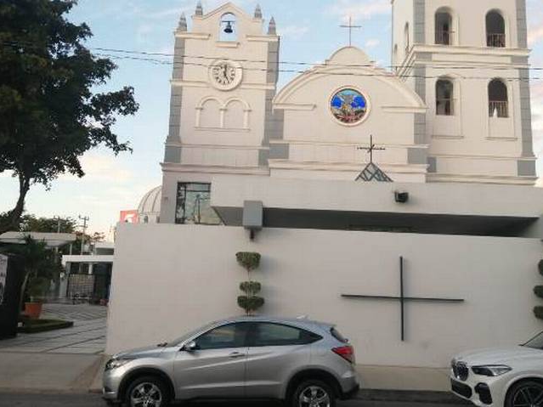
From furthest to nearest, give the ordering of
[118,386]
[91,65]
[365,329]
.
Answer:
[91,65]
[365,329]
[118,386]

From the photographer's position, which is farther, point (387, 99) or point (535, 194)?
point (387, 99)

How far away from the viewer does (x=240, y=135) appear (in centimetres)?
2921

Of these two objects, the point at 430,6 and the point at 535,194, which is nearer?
the point at 535,194

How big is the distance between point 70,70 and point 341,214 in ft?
30.6

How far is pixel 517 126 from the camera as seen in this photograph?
30181 mm

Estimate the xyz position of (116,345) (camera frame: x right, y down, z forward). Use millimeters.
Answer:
(-3645, 3345, 14761)

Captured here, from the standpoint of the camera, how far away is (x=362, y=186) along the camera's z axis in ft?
53.5

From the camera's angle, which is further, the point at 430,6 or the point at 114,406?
the point at 430,6

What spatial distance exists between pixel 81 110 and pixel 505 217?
1430 centimetres

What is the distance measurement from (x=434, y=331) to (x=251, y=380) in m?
7.14

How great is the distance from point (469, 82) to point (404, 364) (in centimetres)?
1998

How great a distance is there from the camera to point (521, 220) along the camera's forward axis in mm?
16741

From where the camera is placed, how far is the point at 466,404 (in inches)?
436

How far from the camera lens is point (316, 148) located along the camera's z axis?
26.7 meters

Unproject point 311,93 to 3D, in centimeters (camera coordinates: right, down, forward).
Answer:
(172, -476, 2704)

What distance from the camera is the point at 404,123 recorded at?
89.1ft

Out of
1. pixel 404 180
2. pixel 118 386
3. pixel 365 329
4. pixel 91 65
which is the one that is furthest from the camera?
pixel 404 180

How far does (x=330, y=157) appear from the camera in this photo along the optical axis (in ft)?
87.5

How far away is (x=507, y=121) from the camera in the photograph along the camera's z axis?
30.4 metres

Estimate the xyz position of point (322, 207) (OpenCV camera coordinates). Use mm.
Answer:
(1318, 110, 16208)

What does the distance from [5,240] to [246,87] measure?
2453cm

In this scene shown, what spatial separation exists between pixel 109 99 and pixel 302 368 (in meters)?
16.1
